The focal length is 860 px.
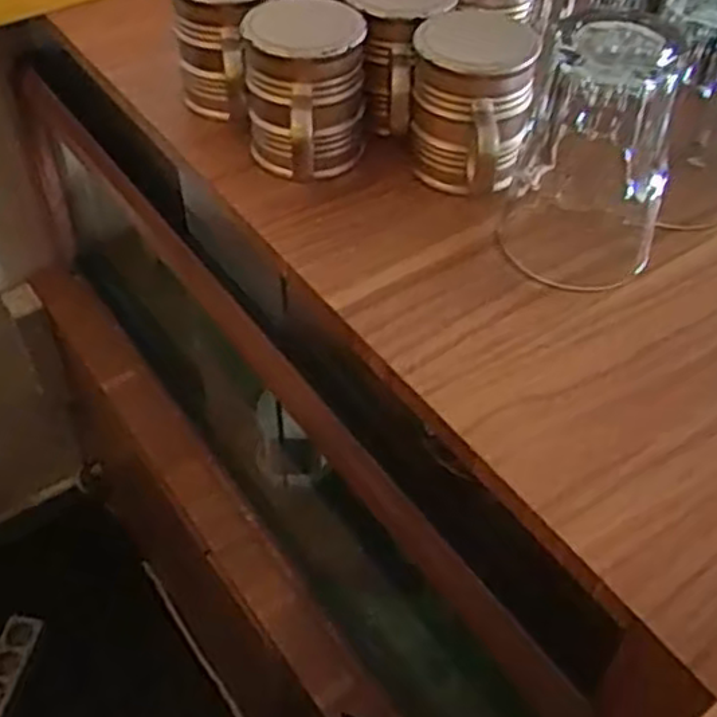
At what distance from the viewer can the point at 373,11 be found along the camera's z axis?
518mm

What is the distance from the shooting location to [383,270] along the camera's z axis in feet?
1.592

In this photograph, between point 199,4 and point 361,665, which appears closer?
point 199,4

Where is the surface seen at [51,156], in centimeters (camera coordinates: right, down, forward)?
(-35.5, -23.4, 99.7)

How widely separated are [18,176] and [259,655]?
0.779 meters

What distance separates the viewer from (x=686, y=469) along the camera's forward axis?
0.401 meters

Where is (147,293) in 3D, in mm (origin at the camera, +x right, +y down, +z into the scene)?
(-269, -83, 1101)

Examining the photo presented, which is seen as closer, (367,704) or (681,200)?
(681,200)

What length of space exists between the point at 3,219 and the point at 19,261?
0.073 meters

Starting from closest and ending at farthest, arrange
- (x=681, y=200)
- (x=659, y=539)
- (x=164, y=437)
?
(x=659, y=539)
(x=681, y=200)
(x=164, y=437)

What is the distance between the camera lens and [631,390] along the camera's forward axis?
43.2 centimetres

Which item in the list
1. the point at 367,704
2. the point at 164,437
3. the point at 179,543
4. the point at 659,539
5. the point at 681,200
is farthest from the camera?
the point at 179,543

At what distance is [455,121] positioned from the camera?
501 mm

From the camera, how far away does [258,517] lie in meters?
0.875

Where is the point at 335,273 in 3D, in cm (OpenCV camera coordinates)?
(-1.3, -4.8, 48.4)

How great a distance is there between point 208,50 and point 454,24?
6.20 inches

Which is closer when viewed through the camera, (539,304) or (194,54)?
(539,304)

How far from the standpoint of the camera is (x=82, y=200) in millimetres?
1091

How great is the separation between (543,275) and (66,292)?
765 millimetres

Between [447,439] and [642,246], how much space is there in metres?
0.174

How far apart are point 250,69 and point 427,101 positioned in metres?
0.108

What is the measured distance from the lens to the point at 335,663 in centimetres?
79.2

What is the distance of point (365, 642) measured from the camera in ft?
2.607
